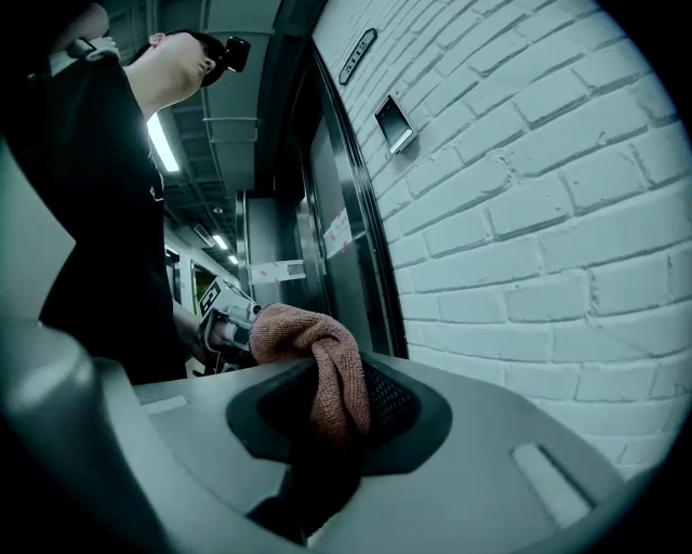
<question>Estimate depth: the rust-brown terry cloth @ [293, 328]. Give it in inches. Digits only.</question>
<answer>3.9</answer>
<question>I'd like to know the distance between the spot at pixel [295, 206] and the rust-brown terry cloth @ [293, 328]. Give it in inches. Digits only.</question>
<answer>104.0</answer>
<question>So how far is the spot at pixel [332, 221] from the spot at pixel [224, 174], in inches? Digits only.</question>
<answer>101.5</answer>
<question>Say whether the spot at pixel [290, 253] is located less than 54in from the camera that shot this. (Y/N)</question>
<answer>N</answer>
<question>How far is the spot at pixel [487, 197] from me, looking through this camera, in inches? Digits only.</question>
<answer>7.5</answer>
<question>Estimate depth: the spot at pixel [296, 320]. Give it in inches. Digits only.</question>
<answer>3.9</answer>
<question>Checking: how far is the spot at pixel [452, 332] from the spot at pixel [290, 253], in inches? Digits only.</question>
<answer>87.5</answer>
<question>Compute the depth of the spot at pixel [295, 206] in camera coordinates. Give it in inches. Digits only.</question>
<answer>93.8</answer>
